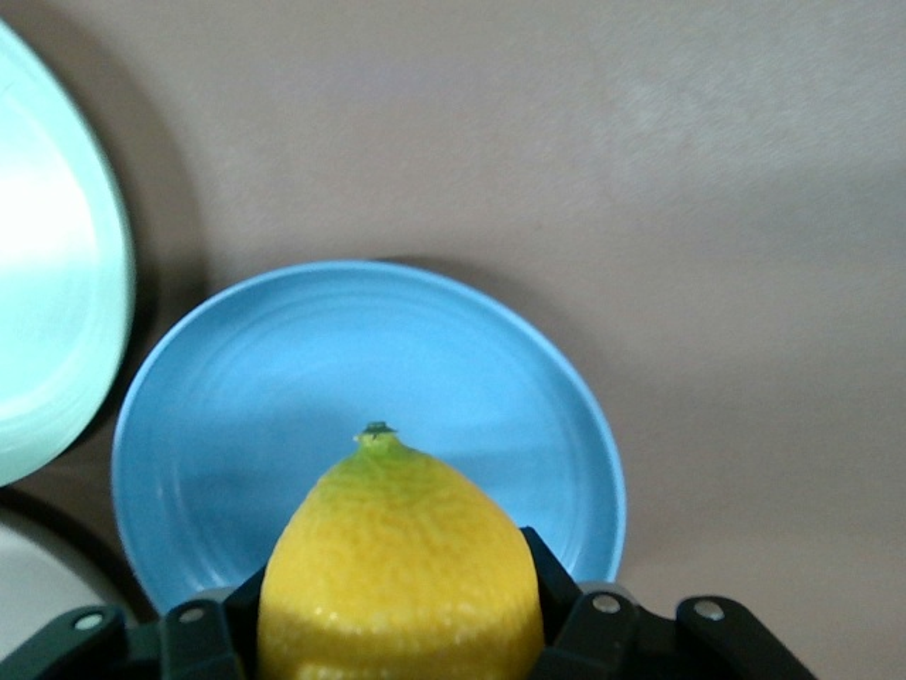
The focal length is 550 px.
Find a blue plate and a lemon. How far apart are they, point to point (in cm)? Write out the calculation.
Blue plate: at (256, 427), depth ≈ 22.1 cm
Lemon: at (399, 571), depth ≈ 9.7 cm
Gap across the image ≈ 7.1 cm
Depth gap = 22.1 − 9.7 = 12.4 cm
Total distance = √(gap across the image² + depth gap²) = √(7.1² + 12.4²) = 14.3 cm
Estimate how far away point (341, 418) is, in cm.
21.8
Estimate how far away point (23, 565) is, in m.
0.246
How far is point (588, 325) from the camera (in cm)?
21.1
